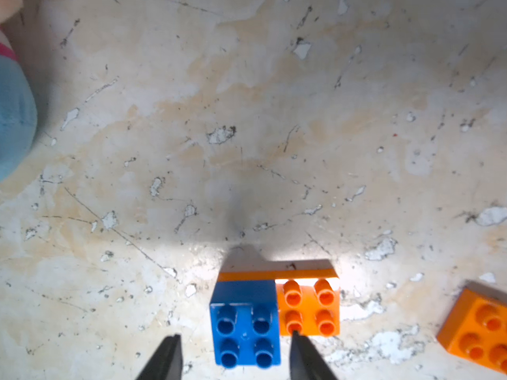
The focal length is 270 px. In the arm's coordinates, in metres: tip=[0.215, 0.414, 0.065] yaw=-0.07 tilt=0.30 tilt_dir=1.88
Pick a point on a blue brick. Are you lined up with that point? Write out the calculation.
Blue brick: at (253, 331)
Spot straight below the gripper: (230, 324)
Error right in the image ≈ 0.009 m
Error up in the image ≈ -0.002 m
Image right, in the arm's axes = (cos(yaw), sin(yaw)) = (cos(-0.07), sin(-0.07)) = (0.998, -0.070)
Image up, in the arm's axes = (-sin(yaw), cos(yaw)) = (0.070, 0.998)
Move = error right · image right + error up · image up = 0.009 · (0.998, -0.070) + (-0.002) · (0.070, 0.998) = (0.009, -0.003) m
Target = tip + move = (0.215, 0.414) + (0.009, -0.003) = (0.224, 0.411) m
Distance to move = √(0.009² + (-0.003)²) = 0.009 m
Lined up (within 0.02 m)? 0.009 < 0.02, so yes
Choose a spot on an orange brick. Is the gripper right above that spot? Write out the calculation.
Orange brick: at (488, 331)
Spot straight below the gripper: (230, 324)
Error right in the image ≈ 0.121 m
Error up in the image ≈ -0.015 m
Image right, in the arm's axes = (cos(yaw), sin(yaw)) = (cos(-0.07), sin(-0.07)) = (0.998, -0.070)
Image up, in the arm's axes = (-sin(yaw), cos(yaw)) = (0.070, 0.998)
Move = error right · image right + error up · image up = 0.121 · (0.998, -0.070) + (-0.015) · (0.070, 0.998) = (0.120, -0.023) m
Target = tip + move = (0.215, 0.414) + (0.120, -0.023) = (0.335, 0.391) m
Distance to move = √(0.120² + (-0.023)²) = 0.122 m
Lined up (within 0.02 m)? 0.122 ≥ 0.02, so no
